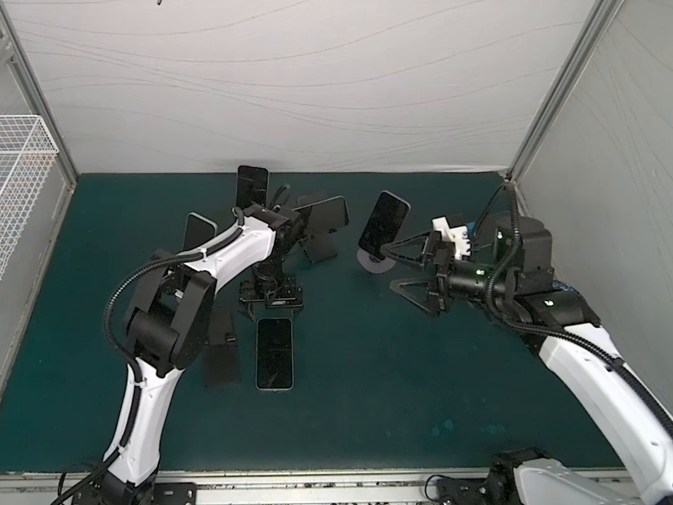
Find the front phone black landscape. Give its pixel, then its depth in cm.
(277, 360), 90.0 cm
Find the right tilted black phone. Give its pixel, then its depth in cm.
(389, 207), 97.6 cm
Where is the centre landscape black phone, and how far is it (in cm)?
(300, 222), 87.1 cm
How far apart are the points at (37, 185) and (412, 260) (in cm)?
60.2
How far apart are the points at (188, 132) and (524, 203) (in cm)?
90.9
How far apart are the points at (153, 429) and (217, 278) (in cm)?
23.2
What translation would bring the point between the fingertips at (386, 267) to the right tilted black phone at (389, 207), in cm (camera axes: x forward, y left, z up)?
23.1, -5.9, 10.2
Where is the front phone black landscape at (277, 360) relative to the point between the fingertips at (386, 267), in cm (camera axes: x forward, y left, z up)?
15.4, 17.4, -19.5
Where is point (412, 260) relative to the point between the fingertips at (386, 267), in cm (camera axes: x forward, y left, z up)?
-8.3, -1.7, 2.0
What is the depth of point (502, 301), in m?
0.602
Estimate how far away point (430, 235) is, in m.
0.671
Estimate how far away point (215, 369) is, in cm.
90.0
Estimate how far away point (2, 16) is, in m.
0.913
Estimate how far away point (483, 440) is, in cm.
83.7
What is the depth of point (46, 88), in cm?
106.6
